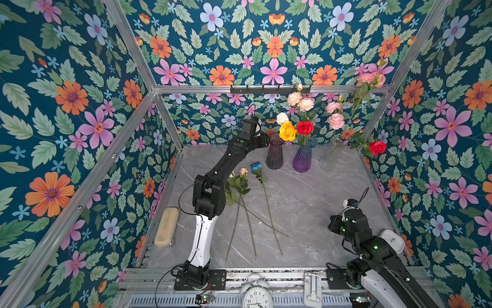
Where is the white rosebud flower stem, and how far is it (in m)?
(281, 117), 0.745 m
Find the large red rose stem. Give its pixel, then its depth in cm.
(305, 128), 69.4 cm
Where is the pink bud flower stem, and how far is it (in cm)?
(377, 77), 85.8 cm
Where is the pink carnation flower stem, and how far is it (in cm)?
(336, 119), 87.4 cm
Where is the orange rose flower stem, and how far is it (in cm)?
(287, 132), 70.0 cm
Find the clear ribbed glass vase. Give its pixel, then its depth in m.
(332, 156), 1.027 m
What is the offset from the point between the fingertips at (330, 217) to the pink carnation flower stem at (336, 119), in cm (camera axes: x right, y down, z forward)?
4.6, -44.1, 4.8
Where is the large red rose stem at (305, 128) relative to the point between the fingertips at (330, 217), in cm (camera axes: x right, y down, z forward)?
-14.1, -36.6, -13.2
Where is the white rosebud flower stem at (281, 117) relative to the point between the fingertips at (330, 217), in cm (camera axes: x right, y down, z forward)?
-22.3, -41.7, -8.1
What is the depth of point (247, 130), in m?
0.757
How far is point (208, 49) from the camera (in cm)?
81.1
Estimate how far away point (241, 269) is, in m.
0.784
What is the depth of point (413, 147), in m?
0.831
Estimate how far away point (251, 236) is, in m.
0.858
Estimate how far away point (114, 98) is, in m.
0.722
